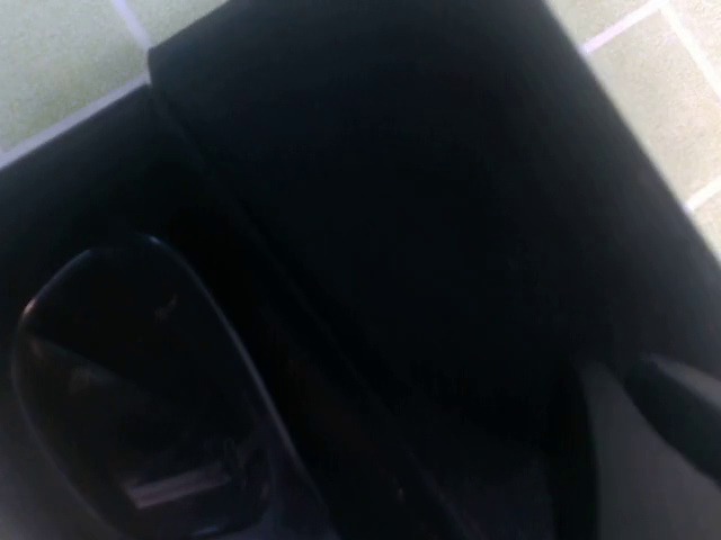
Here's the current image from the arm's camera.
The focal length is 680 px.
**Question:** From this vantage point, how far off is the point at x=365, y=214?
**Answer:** Approximately 15.8 centimetres.

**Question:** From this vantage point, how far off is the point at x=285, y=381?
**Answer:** Approximately 15.3 centimetres.

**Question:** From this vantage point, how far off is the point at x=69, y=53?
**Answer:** Approximately 14.6 centimetres.

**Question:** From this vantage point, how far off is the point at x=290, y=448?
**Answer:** Approximately 15.2 centimetres.

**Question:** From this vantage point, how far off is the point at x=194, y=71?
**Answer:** Approximately 15.2 centimetres.

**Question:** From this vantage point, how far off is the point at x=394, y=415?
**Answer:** Approximately 15.2 centimetres.

